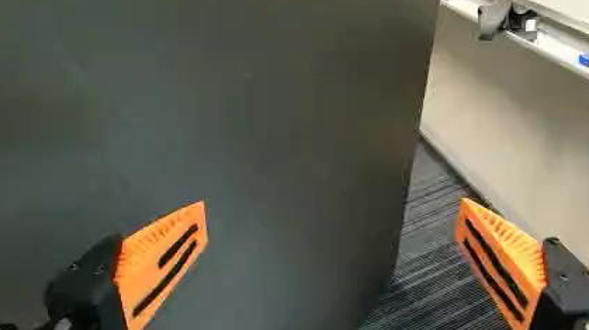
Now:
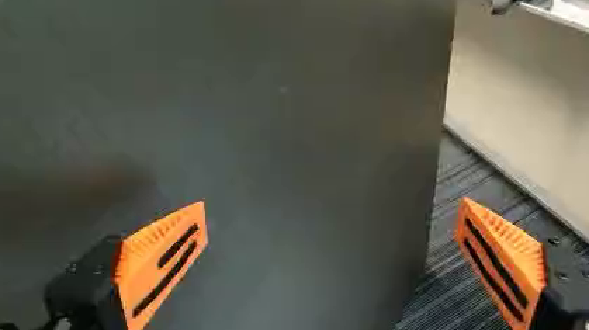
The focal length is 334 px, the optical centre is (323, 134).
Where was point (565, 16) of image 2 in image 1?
[547, 48]
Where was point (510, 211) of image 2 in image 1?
hidden
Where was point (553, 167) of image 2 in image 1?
[527, 194]
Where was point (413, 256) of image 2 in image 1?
[380, 263]
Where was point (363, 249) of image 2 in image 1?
[325, 246]
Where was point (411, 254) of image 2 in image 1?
[377, 261]
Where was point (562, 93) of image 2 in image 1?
[541, 122]
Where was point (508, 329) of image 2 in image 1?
out of view
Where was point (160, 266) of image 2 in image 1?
on the gripper
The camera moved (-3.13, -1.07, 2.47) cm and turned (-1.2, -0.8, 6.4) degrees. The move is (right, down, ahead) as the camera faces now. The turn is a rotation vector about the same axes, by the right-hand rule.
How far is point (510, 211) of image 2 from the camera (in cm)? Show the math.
Match in image 1: hidden, so can't triangulate
Depth ≈ 112.8 cm
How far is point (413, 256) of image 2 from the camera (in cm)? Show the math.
Match in image 1: (380, 263)
Lens distortion: small
Without the rotation = (380, 263) rotated by (1.2, 0.8, -6.4) degrees = (398, 248)
Parallax in x = 398 - 413 = -15 px
Pixels from centre = 398 - 323 = 75 px
Depth = (focal length * move right - pixels from centre * move ahead) / parallax = (334 * (-3.13) - 75 * 2.47) / (-15) = (-1045.42 - 185.25) / (-15) = -1230.67 / (-15) = 82.0 cm
